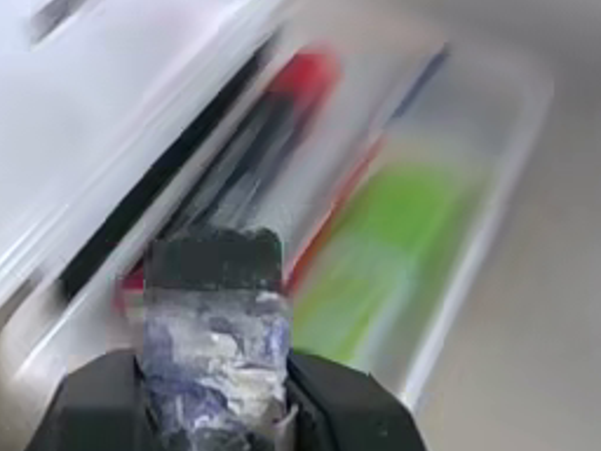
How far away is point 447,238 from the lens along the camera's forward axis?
0.255 m

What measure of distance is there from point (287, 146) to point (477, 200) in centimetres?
5.4

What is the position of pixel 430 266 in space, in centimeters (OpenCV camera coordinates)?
(3.2, 1.1, 24.5)

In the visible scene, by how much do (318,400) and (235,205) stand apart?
6.37 inches

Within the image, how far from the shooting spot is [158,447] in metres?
0.081

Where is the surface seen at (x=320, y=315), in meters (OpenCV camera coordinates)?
(0.004, 0.022, 0.223)

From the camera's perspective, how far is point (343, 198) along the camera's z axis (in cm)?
25.6

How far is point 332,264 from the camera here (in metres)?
0.237

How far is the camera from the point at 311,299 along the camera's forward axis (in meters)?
0.226

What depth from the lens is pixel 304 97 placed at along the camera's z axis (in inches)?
11.19

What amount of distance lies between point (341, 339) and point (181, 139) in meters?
0.075

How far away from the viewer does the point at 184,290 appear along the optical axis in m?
0.095

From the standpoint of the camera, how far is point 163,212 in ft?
0.768

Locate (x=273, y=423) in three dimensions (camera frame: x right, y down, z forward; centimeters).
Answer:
(-0.2, 1.8, 8.3)

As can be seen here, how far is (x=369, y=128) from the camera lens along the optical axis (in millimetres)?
281
